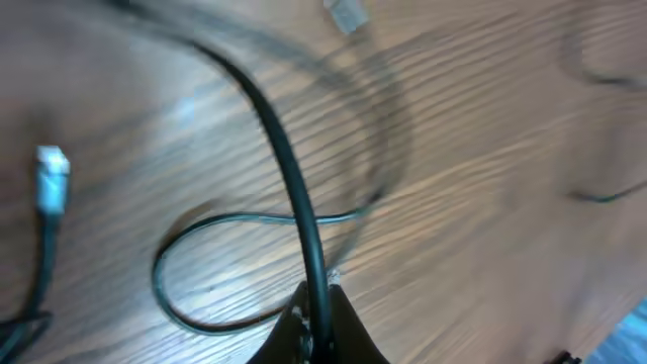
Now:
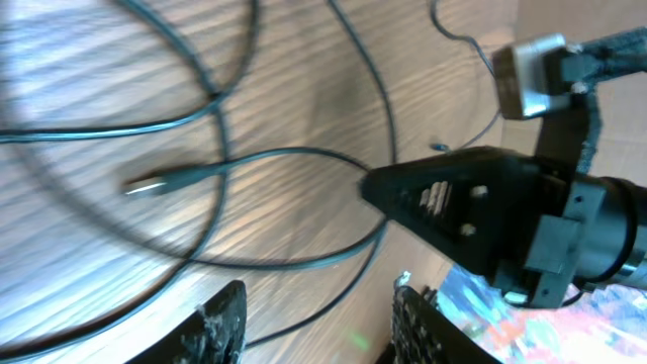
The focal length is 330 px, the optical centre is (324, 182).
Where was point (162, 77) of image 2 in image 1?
[336, 129]
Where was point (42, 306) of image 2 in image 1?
[252, 275]
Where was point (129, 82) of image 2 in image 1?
[317, 133]
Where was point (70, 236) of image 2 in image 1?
[272, 231]
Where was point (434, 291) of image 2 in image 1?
[577, 359]
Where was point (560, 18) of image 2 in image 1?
out of view
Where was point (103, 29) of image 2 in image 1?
[308, 101]
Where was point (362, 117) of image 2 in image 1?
[492, 161]
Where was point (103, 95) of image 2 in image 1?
[302, 141]
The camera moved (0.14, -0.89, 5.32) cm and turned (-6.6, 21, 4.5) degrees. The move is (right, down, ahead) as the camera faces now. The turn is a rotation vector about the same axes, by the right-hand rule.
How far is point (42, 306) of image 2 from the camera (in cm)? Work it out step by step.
Match in image 1: (252, 275)
Lens distortion: small
With the camera's turn undone = (252, 275) rotated by (6.6, -21, -4.5) degrees = (119, 257)
Parallax in x = 119 - 42 = 77 px
Pixels from centre = 119 - 324 = -205 px
Depth = (focal length * move right - pixels from centre * move ahead) / parallax = (330 * 0.14 - (-205) * 5.32) / 77 = (46.2 - (-1090.6)) / 77 = 1136.8 / 77 = 14.8 cm
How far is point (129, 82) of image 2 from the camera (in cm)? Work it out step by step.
Match in image 1: (317, 133)
Lens distortion: small
With the camera's turn undone = (317, 133) rotated by (6.6, -21, -4.5) degrees = (181, 93)
Parallax in x = 181 - 129 = 52 px
Pixels from centre = 181 - 324 = -143 px
Depth = (focal length * move right - pixels from centre * move ahead) / parallax = (330 * 0.14 - (-143) * 5.32) / 52 = (46.2 - (-760.76)) / 52 = 806.96 / 52 = 15.5 cm
